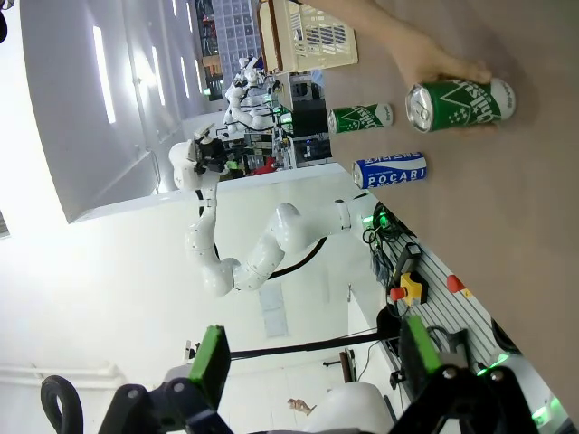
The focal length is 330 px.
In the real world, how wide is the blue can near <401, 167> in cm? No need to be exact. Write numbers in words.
Five centimetres
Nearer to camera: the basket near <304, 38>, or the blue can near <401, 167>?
The blue can
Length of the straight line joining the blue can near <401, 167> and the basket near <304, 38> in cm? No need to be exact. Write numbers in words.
Forty-one centimetres
